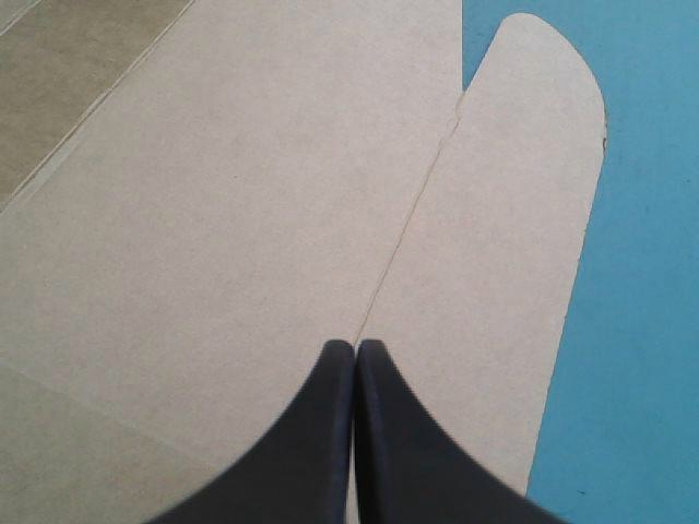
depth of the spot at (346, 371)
About 0.102 meters

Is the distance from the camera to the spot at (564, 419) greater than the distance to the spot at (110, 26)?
No

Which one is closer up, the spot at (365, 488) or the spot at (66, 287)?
The spot at (365, 488)

